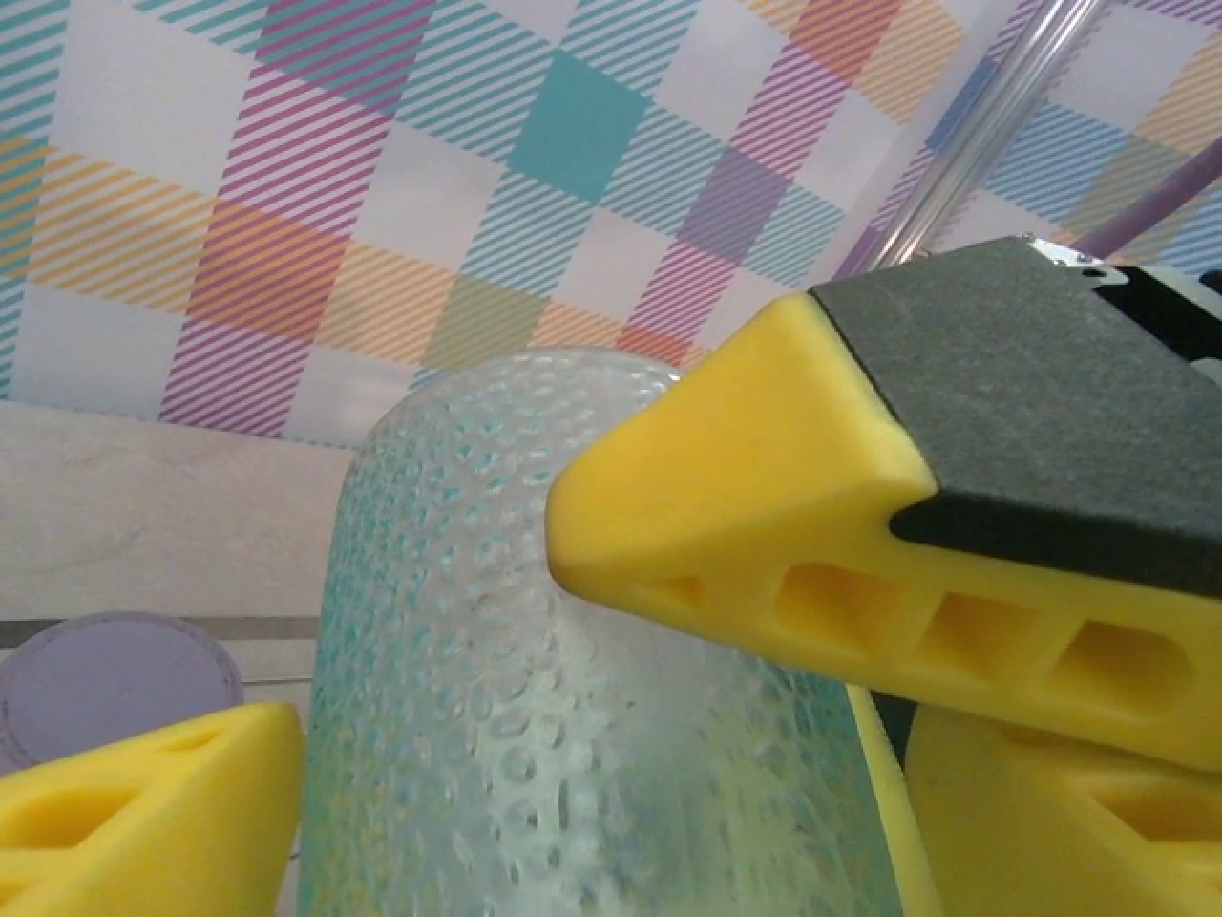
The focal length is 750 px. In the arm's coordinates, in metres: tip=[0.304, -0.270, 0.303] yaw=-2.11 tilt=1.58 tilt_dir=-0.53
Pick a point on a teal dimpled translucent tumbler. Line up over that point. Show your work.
Teal dimpled translucent tumbler: at (527, 749)
Where the gripper would land: (606, 744)
Error right in the image ≈ -0.014 m
Error up in the image ≈ -0.017 m
Image right, in the arm's axes = (cos(yaw), sin(yaw)) = (cos(-2.11), sin(-2.11)) = (-0.513, -0.858)
Image up, in the arm's axes = (-sin(yaw), cos(yaw)) = (0.858, -0.513)
Move = error right · image right + error up · image up = -0.014 · (-0.513, -0.858) + (-0.017) · (0.858, -0.513) = (-0.007, 0.021) m
Target = tip + move = (0.304, -0.270) + (-0.007, 0.021) = (0.297, -0.249) m
Distance to move = √((-0.007)² + 0.021²) = 0.022 m
Lined up already (within 0.02 m)? 0.022 ≥ 0.02, so no
